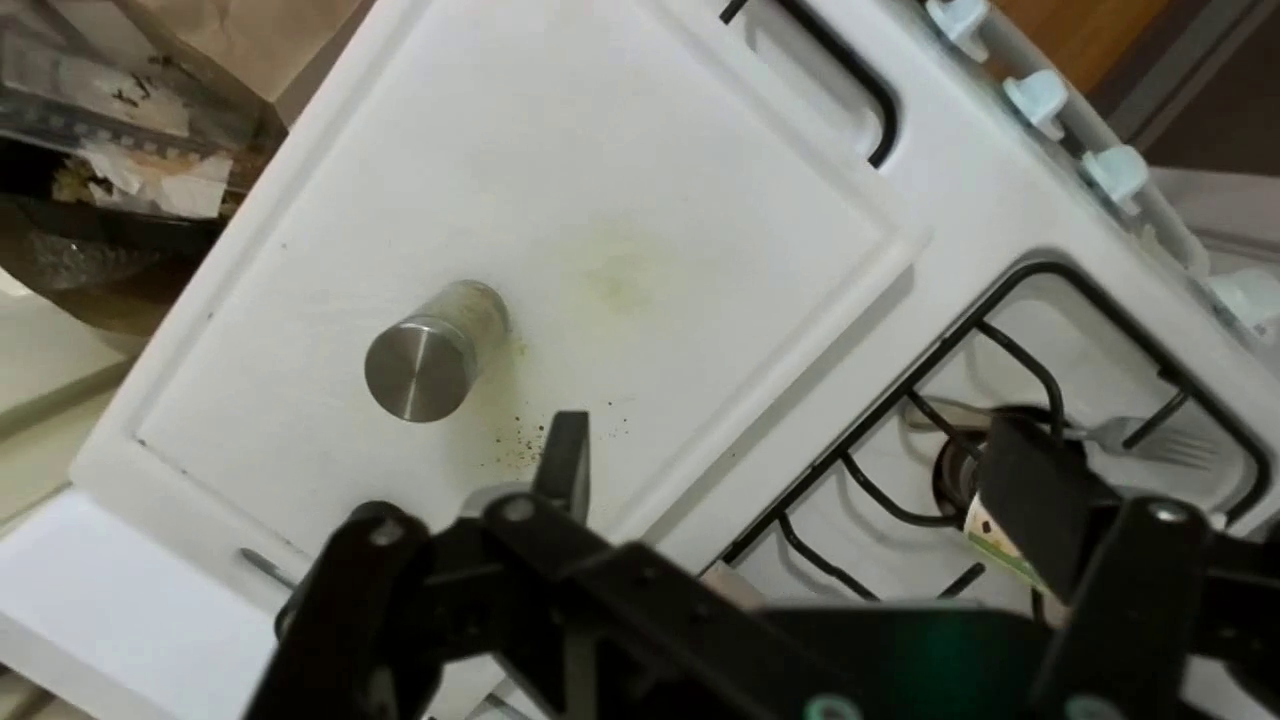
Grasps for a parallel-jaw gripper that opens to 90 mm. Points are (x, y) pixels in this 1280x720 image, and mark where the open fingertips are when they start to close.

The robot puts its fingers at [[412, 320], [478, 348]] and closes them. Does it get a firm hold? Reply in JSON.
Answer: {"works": false, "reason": "too_narrow"}

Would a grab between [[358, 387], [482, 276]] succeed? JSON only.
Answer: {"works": true}

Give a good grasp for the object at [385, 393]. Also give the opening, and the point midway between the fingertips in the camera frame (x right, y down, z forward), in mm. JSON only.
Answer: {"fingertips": [[380, 302], [490, 399]], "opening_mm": 65, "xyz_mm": [-95, -5, 335]}

